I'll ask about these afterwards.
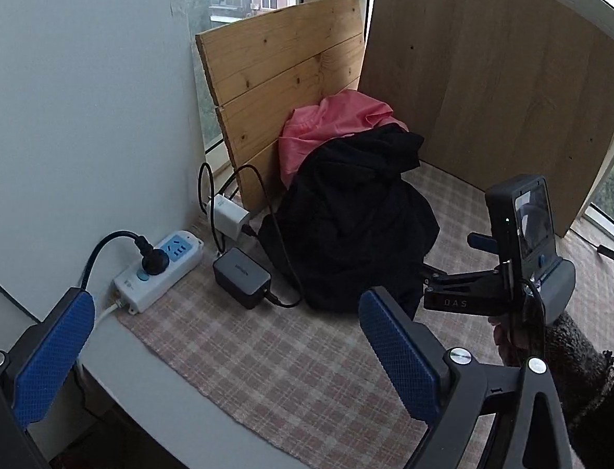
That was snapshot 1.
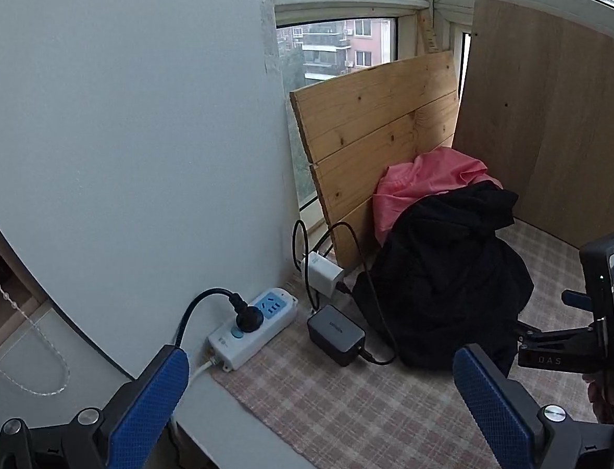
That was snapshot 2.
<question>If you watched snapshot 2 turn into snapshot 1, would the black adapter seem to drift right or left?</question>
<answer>Left.</answer>
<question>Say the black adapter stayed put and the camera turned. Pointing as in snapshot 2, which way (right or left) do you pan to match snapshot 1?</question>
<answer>Right.</answer>
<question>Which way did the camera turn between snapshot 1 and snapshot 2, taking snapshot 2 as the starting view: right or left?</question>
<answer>Right.</answer>
